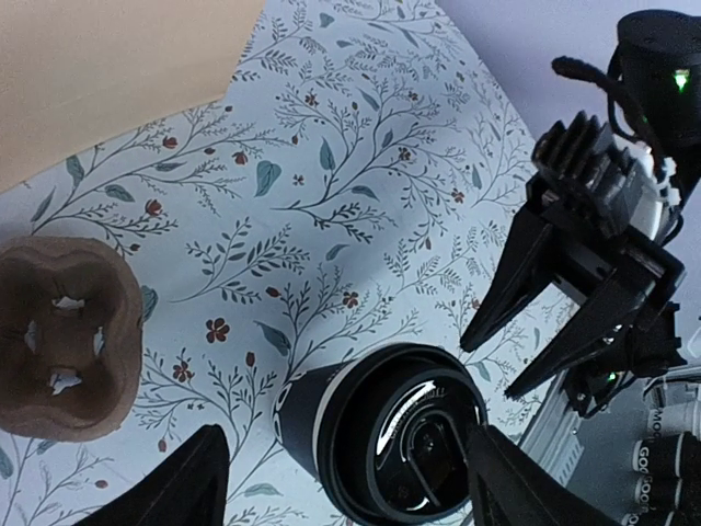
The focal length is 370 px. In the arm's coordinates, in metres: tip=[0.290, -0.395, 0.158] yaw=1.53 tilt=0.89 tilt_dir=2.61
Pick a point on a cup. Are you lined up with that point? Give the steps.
Cup: at (376, 424)
Spot straight below the gripper: (227, 401)
Offset right in the image ≈ 0.027 m
Offset up in the image ≈ 0.001 m
Image right, in the arm's axes = (cos(yaw), sin(yaw)) = (cos(1.53), sin(1.53)) = (0.041, 0.999)
Image up, in the arm's axes = (-sin(yaw), cos(yaw)) = (-0.999, 0.041)
Move = offset right * image right + offset up * image up = 0.027 * (0.041, 0.999) + 0.001 * (-0.999, 0.041) = (0.000, 0.027) m
Goal = tip + move = (0.290, -0.395) + (0.000, 0.027) = (0.290, -0.368) m
Distance to move = sqrt(0.000^2 + 0.027^2) = 0.027 m
Lined up (within 0.02 m)? 0.027 >= 0.02, so no
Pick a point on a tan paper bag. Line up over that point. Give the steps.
Tan paper bag: at (93, 68)
Spot straight below the gripper: (227, 401)
Offset right in the image ≈ -0.115 m
Offset up in the image ≈ 0.162 m
Image right, in the arm's axes = (cos(yaw), sin(yaw)) = (cos(1.53), sin(1.53)) = (0.041, 0.999)
Image up, in the arm's axes = (-sin(yaw), cos(yaw)) = (-0.999, 0.041)
Move = offset right * image right + offset up * image up = -0.115 * (0.041, 0.999) + 0.162 * (-0.999, 0.041) = (-0.167, -0.108) m
Goal = tip + move = (0.290, -0.395) + (-0.167, -0.108) = (0.123, -0.503) m
Distance to move = sqrt((-0.167)^2 + (-0.108)^2) = 0.199 m
Lined up before moving (within 0.02 m)? 0.199 >= 0.02, so no
